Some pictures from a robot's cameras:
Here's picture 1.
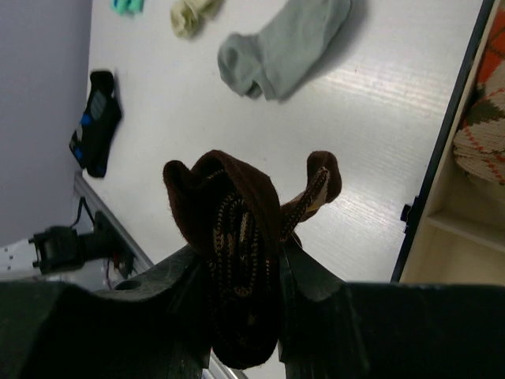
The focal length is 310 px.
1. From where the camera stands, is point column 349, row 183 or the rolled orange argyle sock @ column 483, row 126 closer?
The rolled orange argyle sock @ column 483, row 126.
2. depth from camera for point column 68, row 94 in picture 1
About 77.9 cm.
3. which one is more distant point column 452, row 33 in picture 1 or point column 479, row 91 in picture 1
Point column 452, row 33 in picture 1.
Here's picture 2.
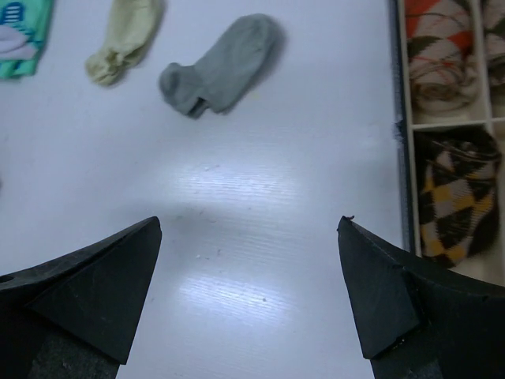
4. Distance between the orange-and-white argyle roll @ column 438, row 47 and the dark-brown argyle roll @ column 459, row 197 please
About 13.0 cm.
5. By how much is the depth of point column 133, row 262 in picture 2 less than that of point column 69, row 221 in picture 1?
80.1 cm.
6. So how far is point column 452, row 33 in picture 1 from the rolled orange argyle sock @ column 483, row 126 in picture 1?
About 10.1 cm.
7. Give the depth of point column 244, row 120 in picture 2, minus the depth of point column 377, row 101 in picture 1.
11.4 cm.
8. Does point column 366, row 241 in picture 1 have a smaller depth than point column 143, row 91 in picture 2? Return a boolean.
True
